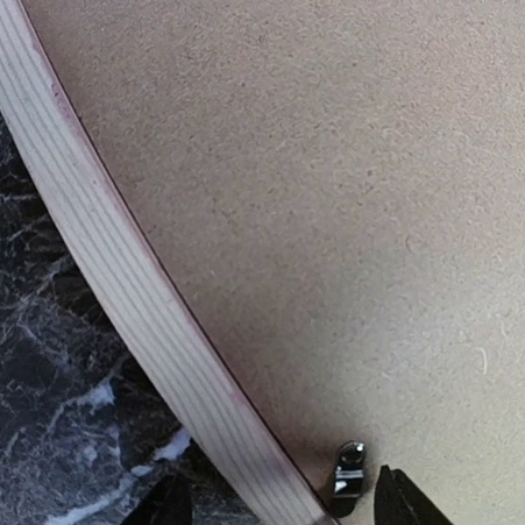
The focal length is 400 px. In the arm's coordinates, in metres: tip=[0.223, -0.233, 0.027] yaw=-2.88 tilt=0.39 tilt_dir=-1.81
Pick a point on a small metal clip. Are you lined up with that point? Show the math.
Small metal clip: at (347, 477)
Spot straight below the gripper: (280, 485)
Offset right in the image ≈ 0.020 m
Offset up in the image ≈ -0.003 m
Image right, in the arm's axes = (cos(yaw), sin(yaw)) = (cos(-2.88), sin(-2.88)) = (-0.966, -0.259)
Image up, in the arm's axes = (-sin(yaw), cos(yaw)) = (0.259, -0.966)
Move = offset right · image right + offset up · image up = 0.020 · (-0.966, -0.259) + (-0.003) · (0.259, -0.966) = (-0.020, -0.002) m
Target = tip + move = (0.223, -0.233) + (-0.020, -0.002) = (0.203, -0.235) m
Distance to move = √((-0.020)² + (-0.002)²) = 0.02010 m
Lined up (within 0.02 m)? 0.02010 ≥ 0.02, so no
